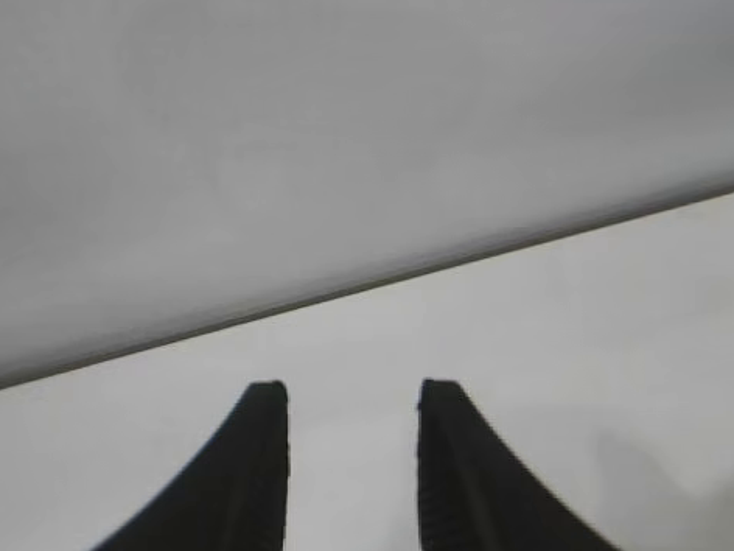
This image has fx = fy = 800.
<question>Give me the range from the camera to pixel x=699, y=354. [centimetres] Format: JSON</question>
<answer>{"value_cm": 33.6}</answer>
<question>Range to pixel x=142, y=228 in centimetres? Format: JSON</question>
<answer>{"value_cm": 27.5}</answer>
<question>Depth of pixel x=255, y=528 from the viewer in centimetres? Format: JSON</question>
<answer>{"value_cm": 8.7}</answer>
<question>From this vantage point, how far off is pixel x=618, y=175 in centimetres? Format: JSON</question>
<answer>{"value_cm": 36.4}</answer>
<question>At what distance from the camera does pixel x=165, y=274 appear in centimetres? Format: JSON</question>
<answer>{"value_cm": 30.3}</answer>
